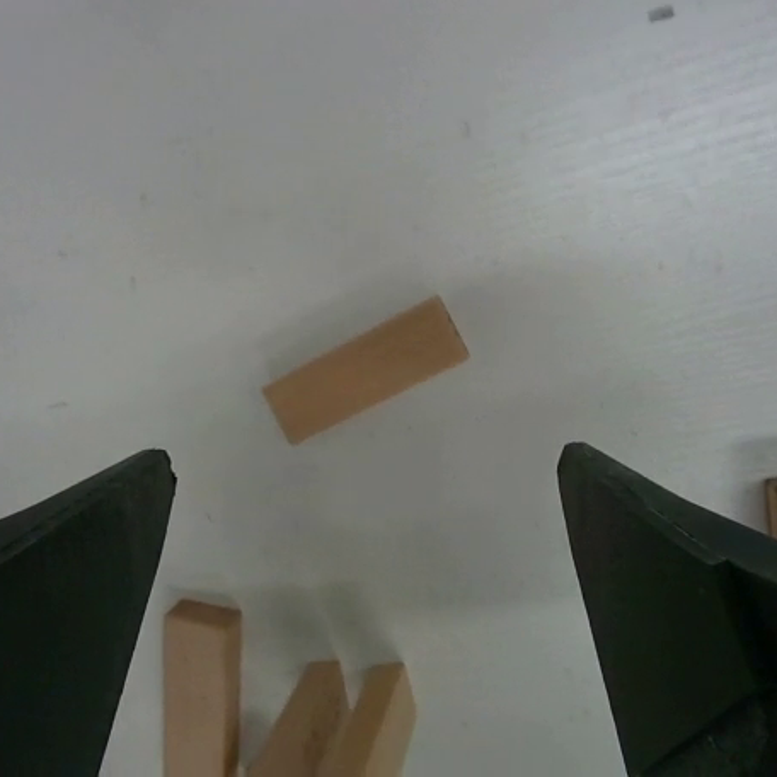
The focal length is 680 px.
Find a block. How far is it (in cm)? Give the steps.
Position in the image: (413, 346)
Edges: (276, 415), (454, 326)
Apparent size = √((454 - 276)² + (415 - 326)²) = 199 px
True size ≈ 7.5 cm
Distance = focal length × true size / apparent size = 680 × 7.5 / 199 = 25.6 cm
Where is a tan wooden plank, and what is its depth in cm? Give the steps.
Position in the image: (201, 641)
Edges: (164, 688), (239, 688)
Apparent size = 239 - 164 = 75 px
True size ≈ 3.2 cm
Distance = focal length × true size / apparent size = 680 × 3.2 / 75 = 29.0 cm
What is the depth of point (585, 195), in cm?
23.0
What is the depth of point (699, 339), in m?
0.230
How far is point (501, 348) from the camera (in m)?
0.245
